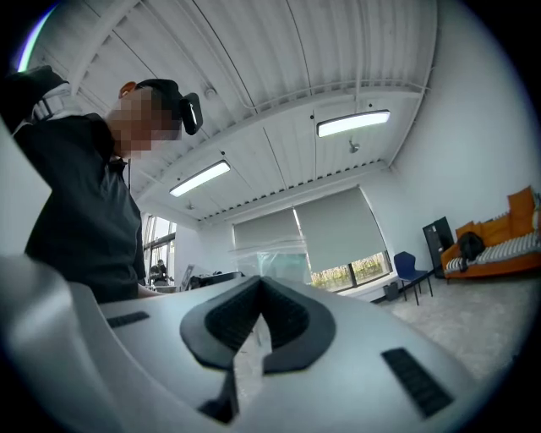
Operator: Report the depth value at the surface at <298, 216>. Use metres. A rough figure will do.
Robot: 3.17
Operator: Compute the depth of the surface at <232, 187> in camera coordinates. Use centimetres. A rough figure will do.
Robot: 276
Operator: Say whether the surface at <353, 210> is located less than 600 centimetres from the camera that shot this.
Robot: Yes.
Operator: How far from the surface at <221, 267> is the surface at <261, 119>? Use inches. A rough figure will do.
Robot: 136
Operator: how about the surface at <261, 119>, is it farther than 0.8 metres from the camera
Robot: Yes.
